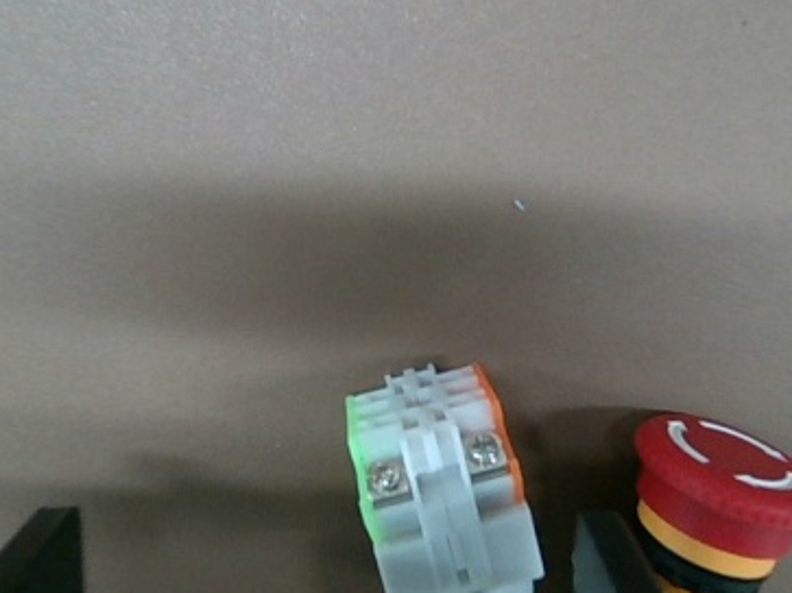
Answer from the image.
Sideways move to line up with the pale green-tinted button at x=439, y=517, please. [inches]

Right by 0.8 inches

